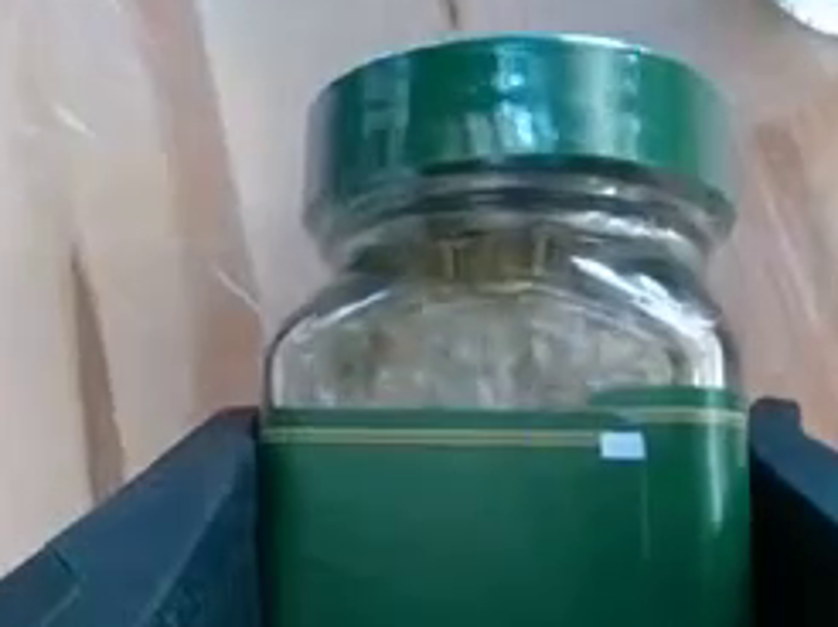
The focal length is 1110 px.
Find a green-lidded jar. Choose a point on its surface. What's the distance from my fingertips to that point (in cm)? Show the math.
Where the fingertips would meet: at (494, 456), depth ~ 10.9 cm
Green-lidded jar: at (512, 499), depth ~ 8.6 cm
Forward = object depth - fingertip depth = 8.6 - 10.9 = -2.3 cm
Right of the fingertips ~ -0.1 cm
Down from the fingertips ~ -0.1 cm
Total distance = sqrt(forward**2 + right**2 + down**2) = sqrt((-2.3)**2 + (-0.1)**2 + (-0.1)**2) = 2.3 cm
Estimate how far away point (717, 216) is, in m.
0.104
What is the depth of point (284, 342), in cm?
10.0
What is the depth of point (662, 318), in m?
0.092
